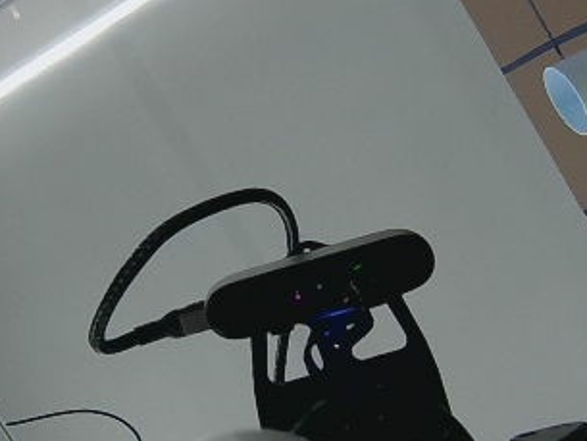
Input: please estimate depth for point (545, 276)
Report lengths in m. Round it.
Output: 2.6 m
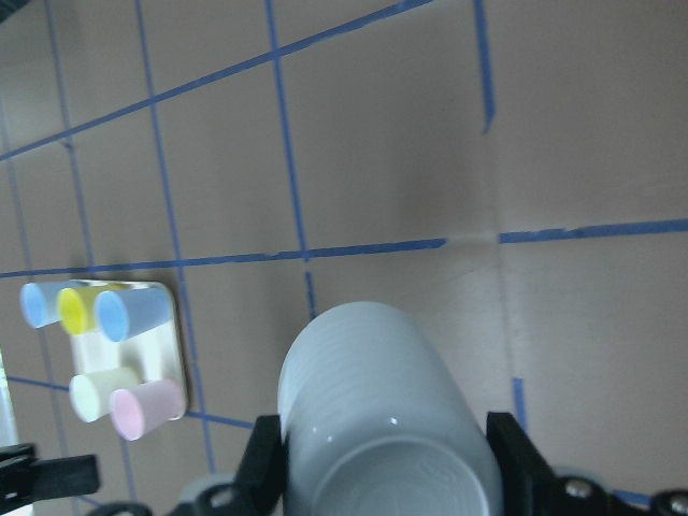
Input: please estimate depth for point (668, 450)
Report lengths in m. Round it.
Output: 0.4 m
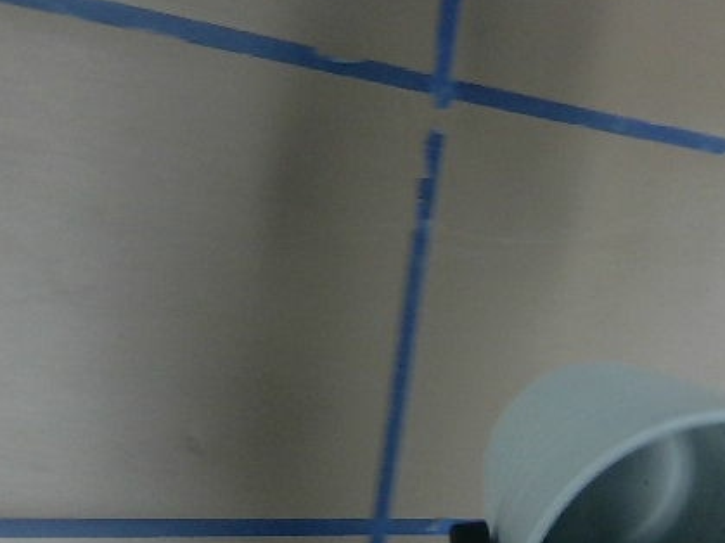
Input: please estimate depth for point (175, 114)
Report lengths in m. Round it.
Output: 0.4 m
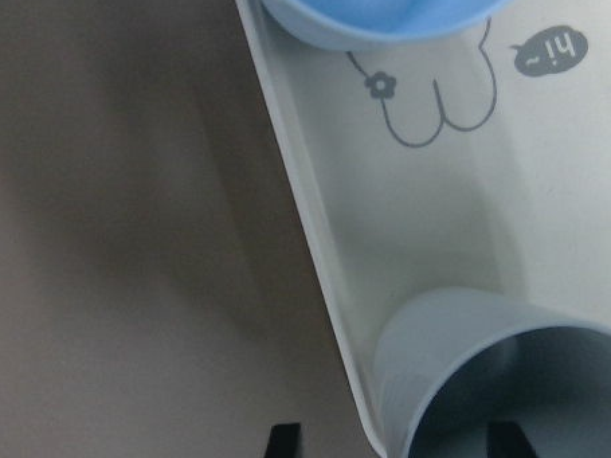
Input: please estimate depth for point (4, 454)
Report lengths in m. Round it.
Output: 0.2 m
